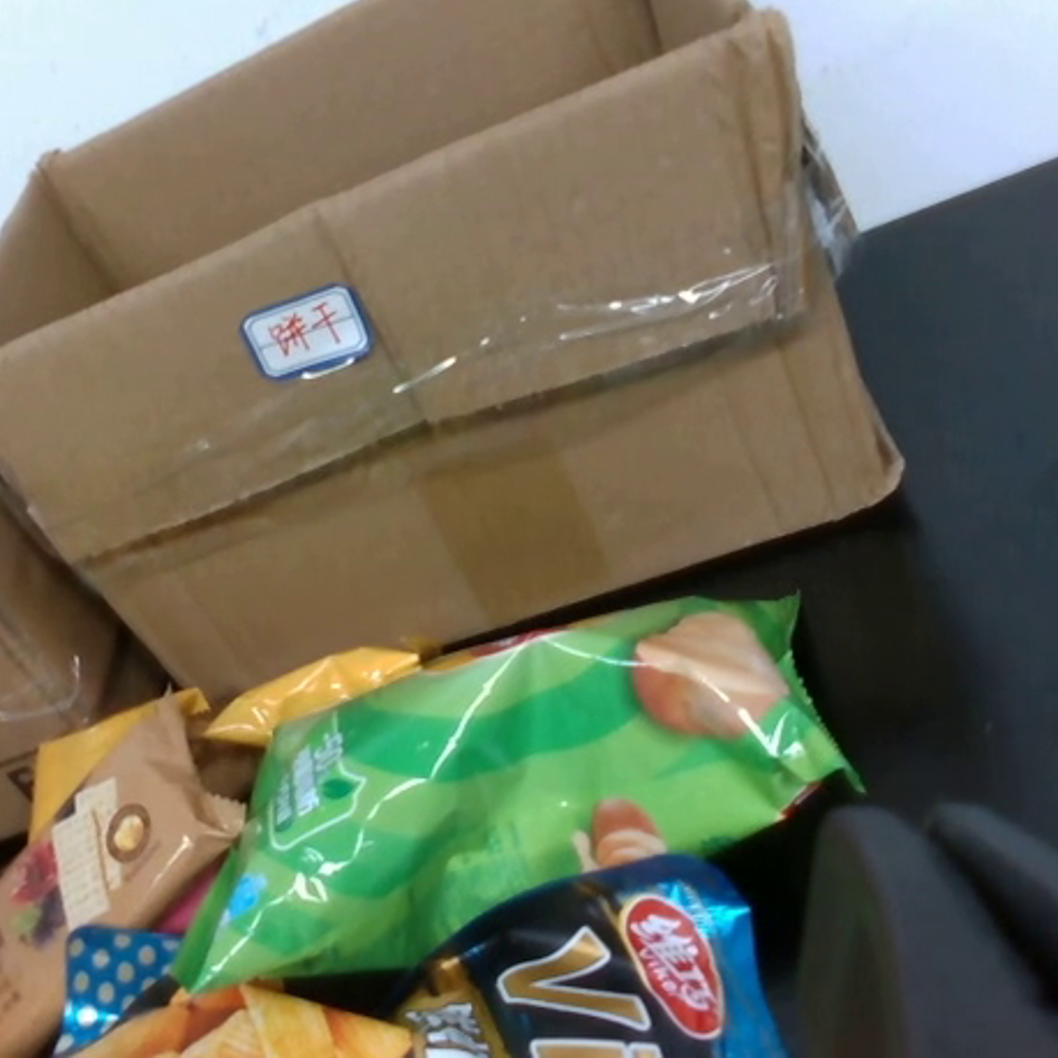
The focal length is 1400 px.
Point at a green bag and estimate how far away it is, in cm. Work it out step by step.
Pixel: (523, 784)
Opposite edges: (211, 897), (795, 671)
Apparent span = sqrt((795 - 211)**2 + (897 - 671)**2) = 626 px
Physical span ~ 17.2 cm
Depth = focal length * physical span / apparent span = 1400 * 17.2 / 626 = 38.5 cm
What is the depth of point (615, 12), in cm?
57.0
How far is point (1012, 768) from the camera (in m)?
0.372
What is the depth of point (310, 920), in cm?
37.3
